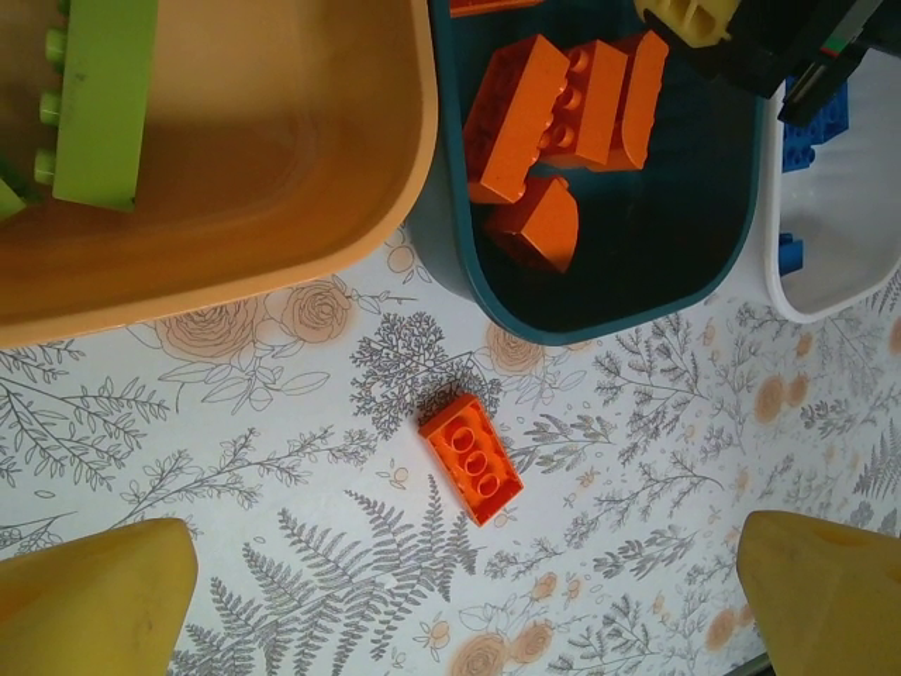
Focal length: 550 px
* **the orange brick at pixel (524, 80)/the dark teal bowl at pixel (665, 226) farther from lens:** The dark teal bowl
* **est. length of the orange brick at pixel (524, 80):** 68 millimetres
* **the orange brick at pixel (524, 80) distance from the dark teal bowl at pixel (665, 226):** 112 millimetres
